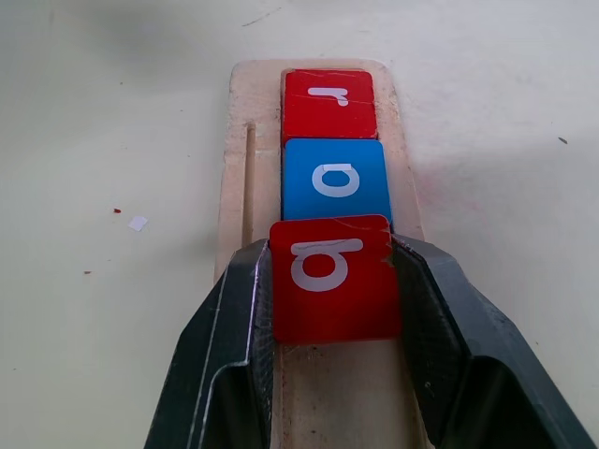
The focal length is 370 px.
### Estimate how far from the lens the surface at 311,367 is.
The surface at 311,367 lies at roughly 3.5 inches from the camera.

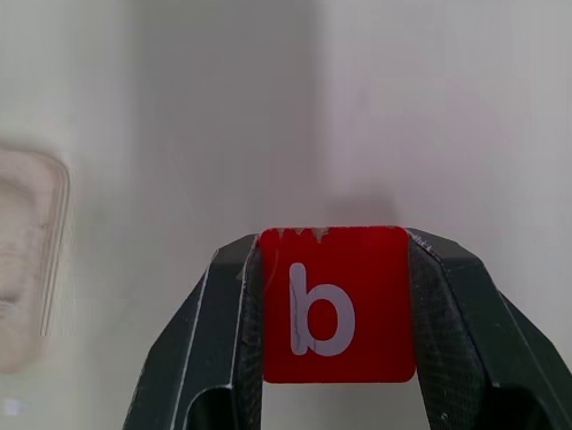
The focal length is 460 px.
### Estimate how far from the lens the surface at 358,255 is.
The surface at 358,255 lies at roughly 3.6 inches from the camera.

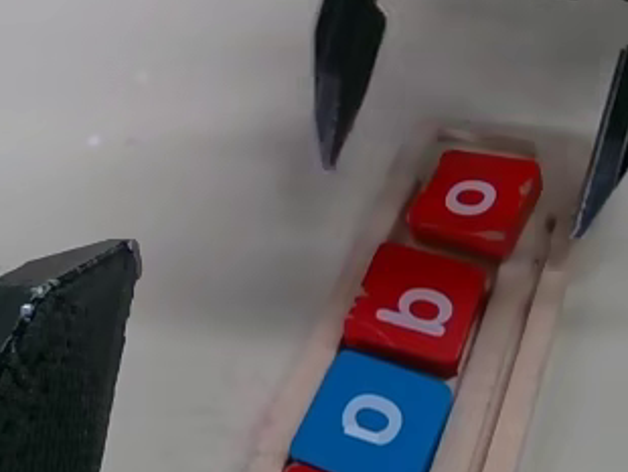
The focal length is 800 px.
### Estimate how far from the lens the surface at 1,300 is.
The surface at 1,300 lies at roughly 2.9 inches from the camera.

